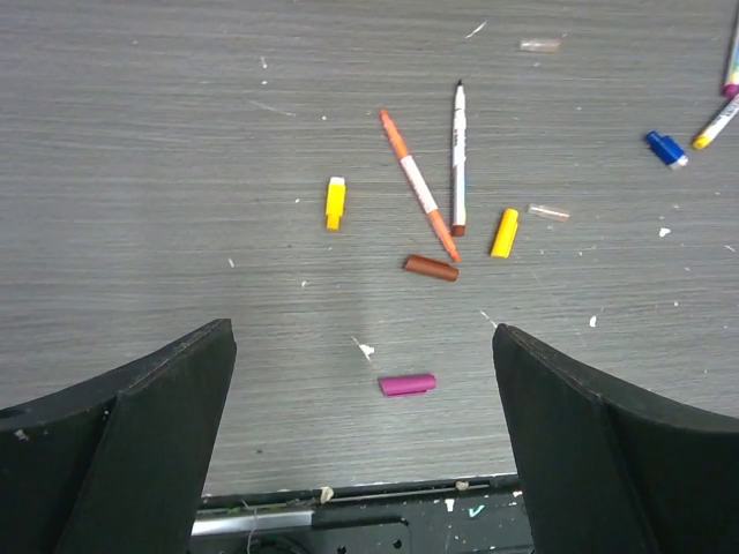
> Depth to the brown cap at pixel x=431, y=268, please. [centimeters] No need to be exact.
It's roughly 35 centimeters from the lens.
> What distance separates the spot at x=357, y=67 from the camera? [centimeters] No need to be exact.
I'd estimate 37 centimeters.
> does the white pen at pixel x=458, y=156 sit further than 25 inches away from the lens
no
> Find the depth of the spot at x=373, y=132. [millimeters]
Estimated at 368 millimeters.
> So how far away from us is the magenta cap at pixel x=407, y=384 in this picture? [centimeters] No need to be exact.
Maybe 34 centimeters.
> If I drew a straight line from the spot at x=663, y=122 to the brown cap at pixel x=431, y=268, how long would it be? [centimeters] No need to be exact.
Somewhere around 26 centimeters.
